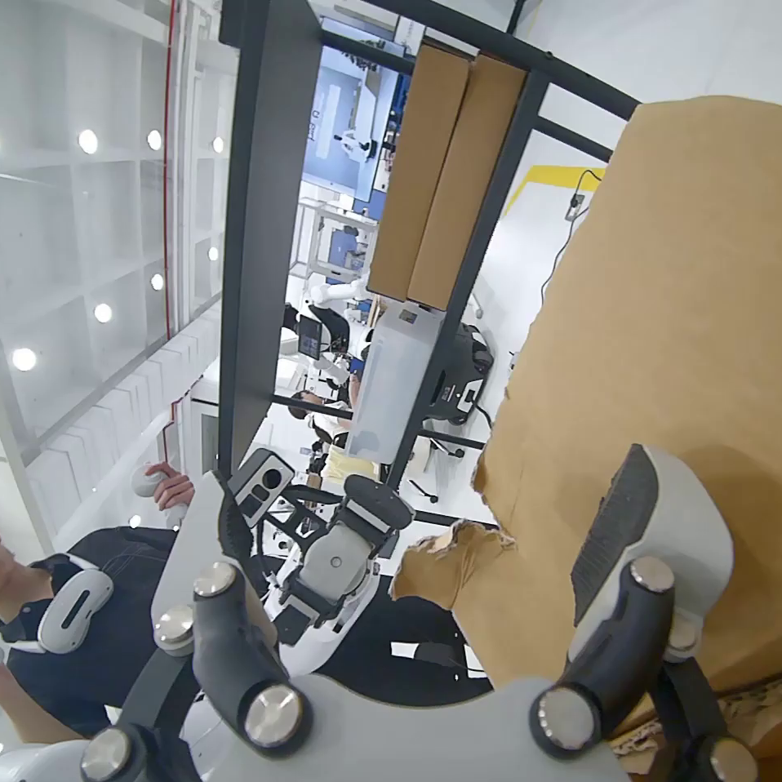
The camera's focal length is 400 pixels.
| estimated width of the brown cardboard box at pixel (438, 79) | 0.055 meters |
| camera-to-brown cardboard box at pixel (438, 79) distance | 0.426 meters |
